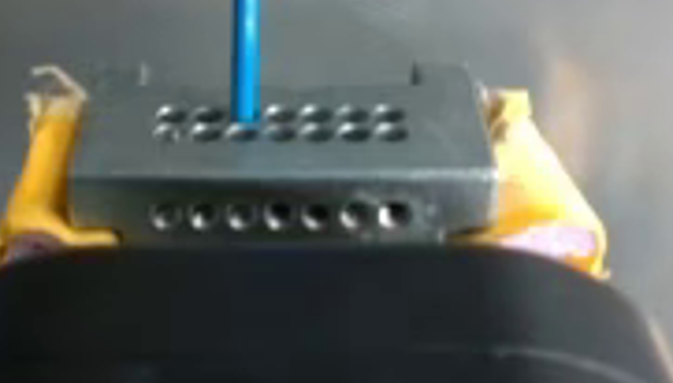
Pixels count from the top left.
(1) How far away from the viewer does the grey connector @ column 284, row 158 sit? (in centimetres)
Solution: The depth is 11.5 cm.
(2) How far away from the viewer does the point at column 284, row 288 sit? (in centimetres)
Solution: The depth is 8.4 cm.
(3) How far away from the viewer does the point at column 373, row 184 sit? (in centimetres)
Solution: The depth is 11.3 cm.
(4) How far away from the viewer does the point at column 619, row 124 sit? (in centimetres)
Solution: The depth is 19.7 cm.
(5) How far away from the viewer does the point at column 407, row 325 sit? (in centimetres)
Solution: The depth is 8.1 cm.
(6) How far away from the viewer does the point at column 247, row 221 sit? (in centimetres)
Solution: The depth is 11.6 cm.
